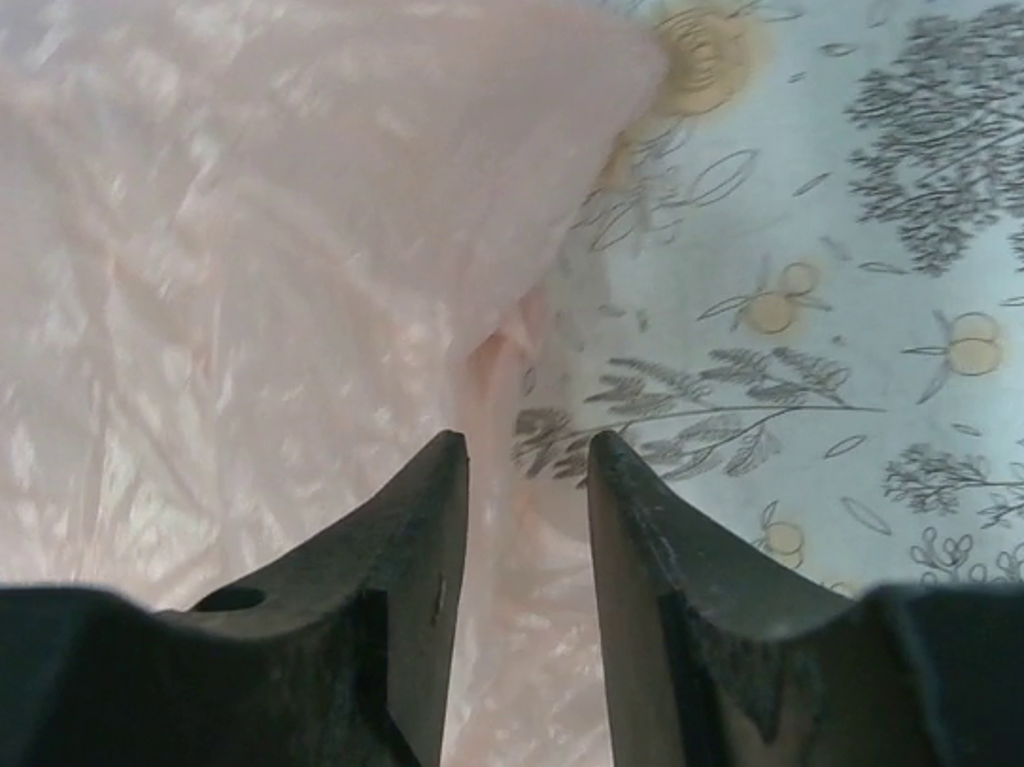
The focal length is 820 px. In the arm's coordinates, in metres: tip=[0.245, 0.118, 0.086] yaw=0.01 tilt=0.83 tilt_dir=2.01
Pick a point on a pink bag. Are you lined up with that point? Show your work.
Pink bag: at (101, 227)
Where the gripper would land if lowered vertically: (656, 376)
Error right in the image ≈ -0.163 m
Error up in the image ≈ 0.042 m
Image right, in the arm's axes = (cos(yaw), sin(yaw)) = (cos(0.01), sin(0.01)) = (1.000, 0.010)
Image up, in the arm's axes = (-sin(yaw), cos(yaw)) = (-0.010, 1.000)
Move = error right × image right + error up × image up = -0.163 × (1.000, 0.010) + 0.042 × (-0.010, 1.000) = (-0.163, 0.040) m
Target = tip + move = (0.245, 0.118) + (-0.163, 0.040) = (0.082, 0.158) m
Distance to move = √((-0.163)² + 0.040²) = 0.168 m
Lined up (within 0.02 m)? 0.168 ≥ 0.02, so no
